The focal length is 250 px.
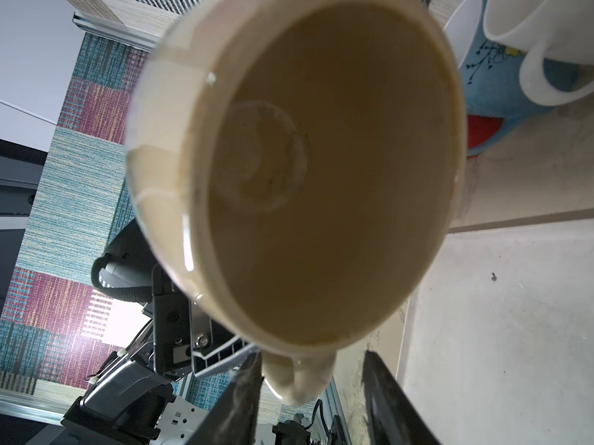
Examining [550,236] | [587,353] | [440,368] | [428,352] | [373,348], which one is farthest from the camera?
[373,348]

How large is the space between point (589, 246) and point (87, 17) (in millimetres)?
1135

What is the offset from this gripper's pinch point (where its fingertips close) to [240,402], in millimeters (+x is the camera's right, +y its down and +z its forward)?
(-20, -4, -26)

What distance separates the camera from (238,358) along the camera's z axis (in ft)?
0.415

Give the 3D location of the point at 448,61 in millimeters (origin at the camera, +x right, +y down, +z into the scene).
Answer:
(38, -38, 60)

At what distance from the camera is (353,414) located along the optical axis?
1.602ft

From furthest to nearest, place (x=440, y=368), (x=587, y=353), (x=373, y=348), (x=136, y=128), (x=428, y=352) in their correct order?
(x=373, y=348) > (x=428, y=352) > (x=440, y=368) > (x=587, y=353) > (x=136, y=128)

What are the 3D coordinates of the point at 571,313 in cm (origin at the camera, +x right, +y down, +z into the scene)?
(19.1, 5.9, 16.2)

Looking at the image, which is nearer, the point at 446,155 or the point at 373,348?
the point at 446,155

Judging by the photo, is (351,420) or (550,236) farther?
(351,420)

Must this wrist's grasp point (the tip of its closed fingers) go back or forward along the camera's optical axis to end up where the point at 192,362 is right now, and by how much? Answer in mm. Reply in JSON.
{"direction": "forward", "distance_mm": 53}

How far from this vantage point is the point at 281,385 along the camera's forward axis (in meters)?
0.099

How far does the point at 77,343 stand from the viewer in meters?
0.766

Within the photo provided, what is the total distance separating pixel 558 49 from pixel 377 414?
21.5 centimetres

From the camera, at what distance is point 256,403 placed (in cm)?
8.9

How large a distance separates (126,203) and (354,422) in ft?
2.602

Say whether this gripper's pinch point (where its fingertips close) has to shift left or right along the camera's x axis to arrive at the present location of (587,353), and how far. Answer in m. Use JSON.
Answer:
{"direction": "right", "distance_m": 0.181}

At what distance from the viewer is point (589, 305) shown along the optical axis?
0.502 feet

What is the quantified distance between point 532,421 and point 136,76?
103.9 centimetres

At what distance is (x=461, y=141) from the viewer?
2.83 inches

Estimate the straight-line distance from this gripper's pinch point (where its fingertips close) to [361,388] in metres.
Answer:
0.470

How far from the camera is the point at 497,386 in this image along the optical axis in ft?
0.673

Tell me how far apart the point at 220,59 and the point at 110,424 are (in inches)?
20.11

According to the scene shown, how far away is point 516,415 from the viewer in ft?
0.603

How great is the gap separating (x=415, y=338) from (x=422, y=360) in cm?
3.0

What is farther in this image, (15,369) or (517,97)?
(15,369)

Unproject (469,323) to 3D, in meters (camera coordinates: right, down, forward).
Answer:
(0.179, 0.098, 0.249)
